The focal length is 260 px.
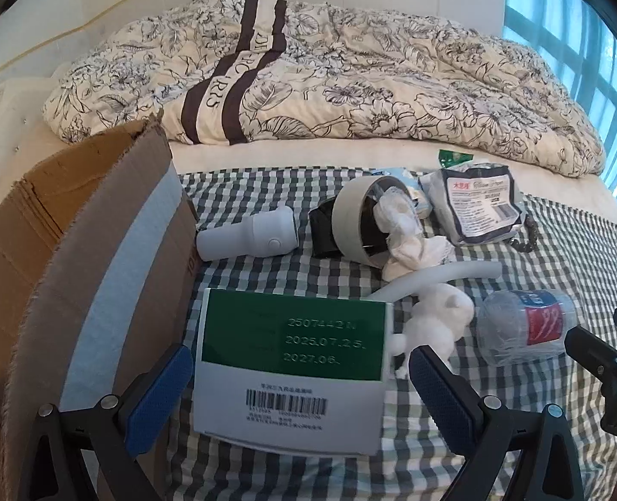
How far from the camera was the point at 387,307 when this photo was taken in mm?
111

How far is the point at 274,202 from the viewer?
305 mm

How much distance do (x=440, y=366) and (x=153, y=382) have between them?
0.105m

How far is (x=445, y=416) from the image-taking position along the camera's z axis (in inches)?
2.67

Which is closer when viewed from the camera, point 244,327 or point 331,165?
point 244,327

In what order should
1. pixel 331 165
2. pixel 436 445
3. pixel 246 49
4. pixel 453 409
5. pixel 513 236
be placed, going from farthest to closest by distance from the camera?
1. pixel 246 49
2. pixel 331 165
3. pixel 513 236
4. pixel 436 445
5. pixel 453 409

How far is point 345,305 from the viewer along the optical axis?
11.2 cm

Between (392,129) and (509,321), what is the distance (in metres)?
0.341

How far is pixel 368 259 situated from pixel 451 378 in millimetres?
142

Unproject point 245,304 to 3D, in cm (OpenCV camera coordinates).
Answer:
(-2.8, 2.4, 11.6)

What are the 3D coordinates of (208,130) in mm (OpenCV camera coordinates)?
(-176, -220, 418)

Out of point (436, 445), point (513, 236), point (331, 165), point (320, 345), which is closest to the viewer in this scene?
point (320, 345)

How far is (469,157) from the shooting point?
28.4cm

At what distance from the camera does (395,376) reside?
16.9 cm

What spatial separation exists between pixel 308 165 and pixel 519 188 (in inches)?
13.49

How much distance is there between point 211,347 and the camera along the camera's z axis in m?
0.110

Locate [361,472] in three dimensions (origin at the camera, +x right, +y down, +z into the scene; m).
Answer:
(0.037, 0.145, 0.127)

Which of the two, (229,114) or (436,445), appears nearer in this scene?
(436,445)

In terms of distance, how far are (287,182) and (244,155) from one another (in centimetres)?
11.9

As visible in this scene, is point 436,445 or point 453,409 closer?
point 453,409

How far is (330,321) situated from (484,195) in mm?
256

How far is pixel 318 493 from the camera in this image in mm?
111

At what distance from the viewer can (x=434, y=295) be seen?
0.175 m
